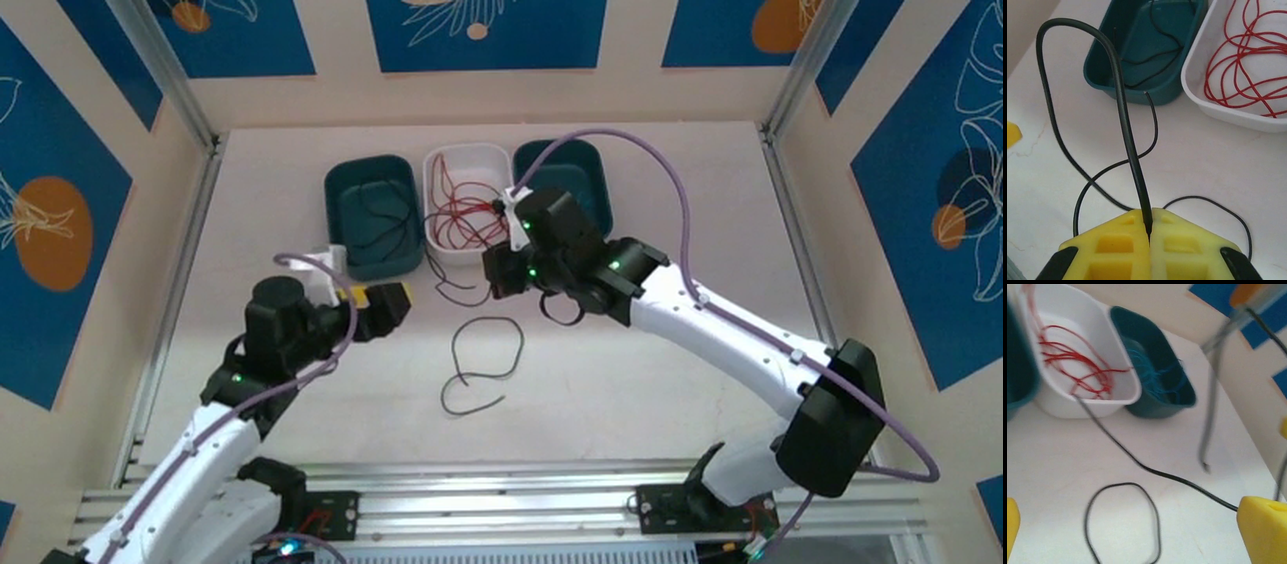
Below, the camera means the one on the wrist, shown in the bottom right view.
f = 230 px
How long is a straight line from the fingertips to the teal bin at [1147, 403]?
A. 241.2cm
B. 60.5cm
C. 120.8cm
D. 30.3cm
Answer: D
